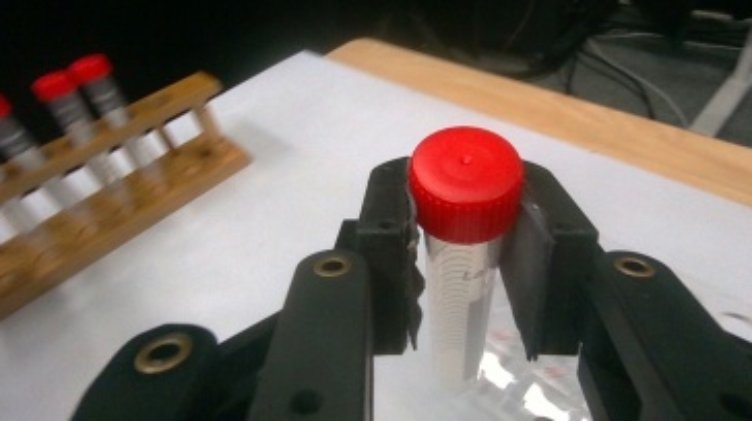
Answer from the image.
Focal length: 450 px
### If the robot turns its camera a little to the left, does the wooden rack @ [21, 267] move toward the middle of the view?
Yes

### Assuming x increases rightward, does the wooden rack @ [21, 267] have a smaller x-coordinate than the image's centre pixel?
Yes

